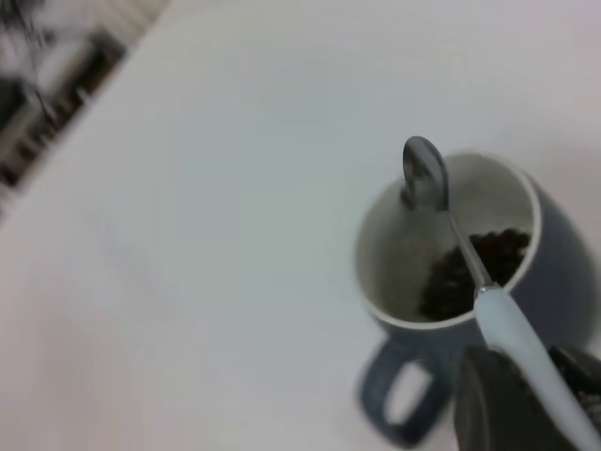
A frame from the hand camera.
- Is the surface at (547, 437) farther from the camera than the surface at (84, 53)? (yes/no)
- no
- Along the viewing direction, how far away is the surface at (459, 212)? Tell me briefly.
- Depth: 251 millimeters.
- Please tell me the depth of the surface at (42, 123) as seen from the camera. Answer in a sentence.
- It's 1097 millimeters away.
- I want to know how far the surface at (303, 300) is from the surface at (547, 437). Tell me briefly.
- About 274 millimeters, straight-line.
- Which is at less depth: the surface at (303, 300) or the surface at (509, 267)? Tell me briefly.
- The surface at (509, 267), by the look of it.
